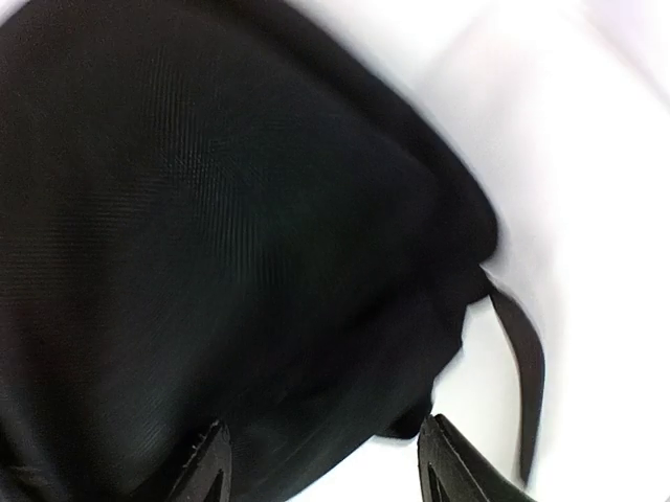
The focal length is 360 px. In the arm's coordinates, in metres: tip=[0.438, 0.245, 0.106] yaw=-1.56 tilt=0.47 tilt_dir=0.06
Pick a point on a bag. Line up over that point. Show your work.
Bag: at (245, 243)
Spot straight below the gripper: (336, 342)
Offset right in the picture ≈ -0.025 m
Offset up in the picture ≈ 0.053 m
Picture right, in the arm's axes = (cos(yaw), sin(yaw)) = (cos(-1.56), sin(-1.56)) = (0.011, -1.000)
Picture up, in the arm's axes = (-sin(yaw), cos(yaw)) = (1.000, 0.011)
Move = offset right × picture right + offset up × picture up = -0.025 × (0.011, -1.000) + 0.053 × (1.000, 0.011) = (0.053, 0.026) m
Goal = tip + move = (0.438, 0.245) + (0.053, 0.026) = (0.491, 0.271) m
Length of the move = √(0.053² + 0.026²) = 0.059 m
Lined up already (within 0.02 m)? 0.059 ≥ 0.02, so no
